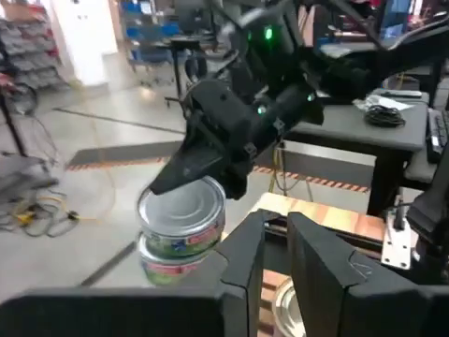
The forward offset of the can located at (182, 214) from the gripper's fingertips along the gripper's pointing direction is fifteen centimetres.
